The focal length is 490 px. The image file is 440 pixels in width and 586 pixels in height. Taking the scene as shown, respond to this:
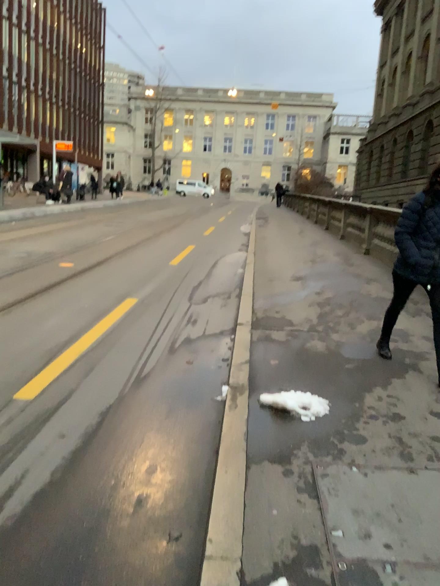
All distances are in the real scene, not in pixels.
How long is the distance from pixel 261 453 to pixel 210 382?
121cm

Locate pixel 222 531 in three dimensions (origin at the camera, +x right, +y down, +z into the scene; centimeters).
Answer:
(1, 104, 208)

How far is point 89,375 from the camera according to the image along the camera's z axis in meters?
3.86

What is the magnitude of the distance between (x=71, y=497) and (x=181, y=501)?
0.54m

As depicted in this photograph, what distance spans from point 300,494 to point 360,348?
237 centimetres

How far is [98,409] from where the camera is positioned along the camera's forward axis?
3270 mm

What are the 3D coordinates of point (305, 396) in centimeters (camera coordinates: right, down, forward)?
(60, 77, 344)

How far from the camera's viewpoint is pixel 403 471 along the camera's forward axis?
100 inches

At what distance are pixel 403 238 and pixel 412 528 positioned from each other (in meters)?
2.22

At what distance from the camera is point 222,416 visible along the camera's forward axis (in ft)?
10.5

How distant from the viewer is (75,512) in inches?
88.9

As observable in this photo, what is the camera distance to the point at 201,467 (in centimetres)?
268

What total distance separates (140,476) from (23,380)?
1615mm

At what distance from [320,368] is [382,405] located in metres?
0.72

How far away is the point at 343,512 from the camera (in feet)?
7.28

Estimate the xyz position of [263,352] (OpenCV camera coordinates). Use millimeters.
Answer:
(398, 591, 4367)

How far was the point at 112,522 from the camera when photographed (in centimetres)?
221

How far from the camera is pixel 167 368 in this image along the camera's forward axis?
13.5 feet
